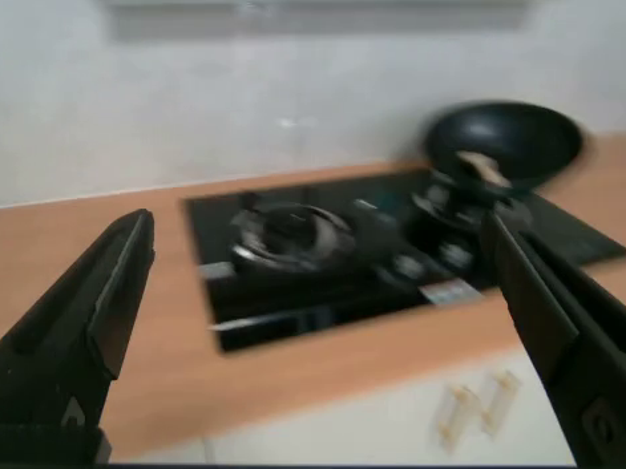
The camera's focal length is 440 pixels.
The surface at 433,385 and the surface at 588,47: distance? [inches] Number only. 38.9
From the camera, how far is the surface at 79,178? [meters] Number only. 0.835
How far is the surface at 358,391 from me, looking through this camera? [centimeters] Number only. 52.0
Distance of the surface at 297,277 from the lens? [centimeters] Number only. 67.3
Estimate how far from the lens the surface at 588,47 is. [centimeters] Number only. 110.1
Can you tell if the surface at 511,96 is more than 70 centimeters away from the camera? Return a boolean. true
